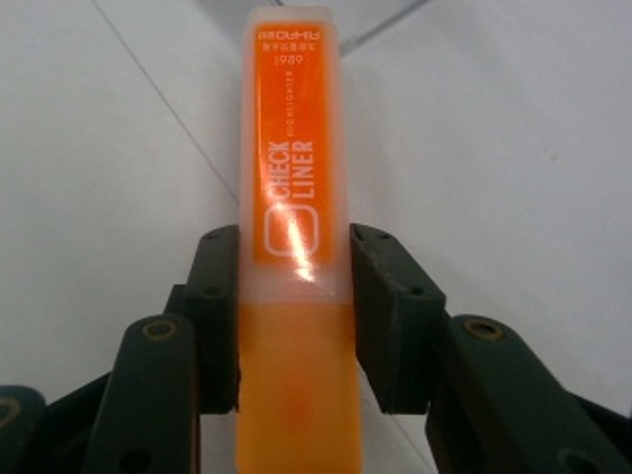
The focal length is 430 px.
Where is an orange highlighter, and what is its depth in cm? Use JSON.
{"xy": [299, 419], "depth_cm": 7.3}
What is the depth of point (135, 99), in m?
0.14
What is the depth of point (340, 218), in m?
0.08
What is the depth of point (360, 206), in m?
0.13
